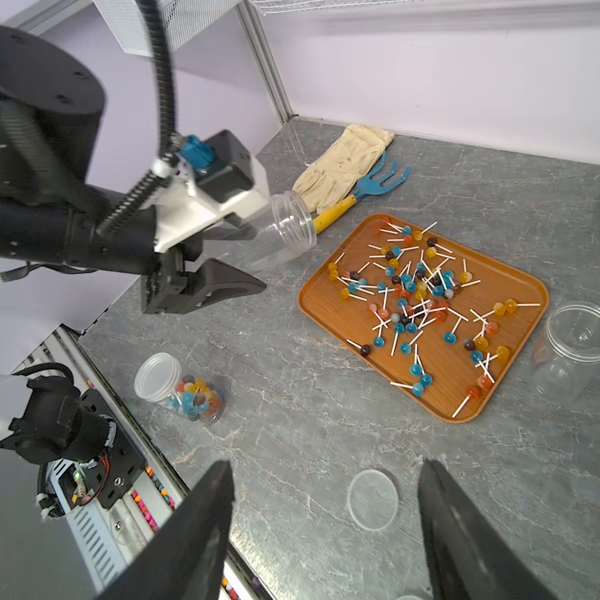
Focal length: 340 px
How far are the pincers' tips from the empty open jar (inches)? Leave out the unit.
11.6
How far off is the candies from the hand's fingertips (inches)? Leave out the unit.
16.5
If the hand keeps moving straight where it points, how far until the fingertips are level with the orange tray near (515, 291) (inches)? Leave out the unit.
13.6
Should the jaws be shifted right to match up with the orange tray? Yes or no?
yes
